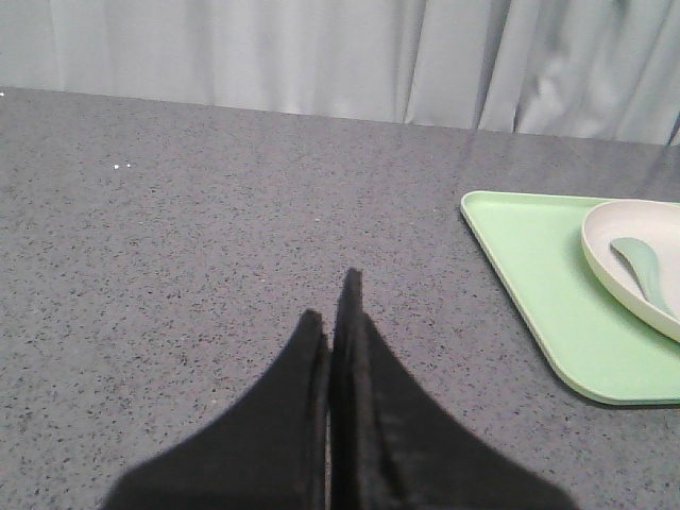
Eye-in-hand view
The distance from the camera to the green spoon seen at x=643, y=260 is 47.2 cm.
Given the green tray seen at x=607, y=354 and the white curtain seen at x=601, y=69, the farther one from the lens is the white curtain.
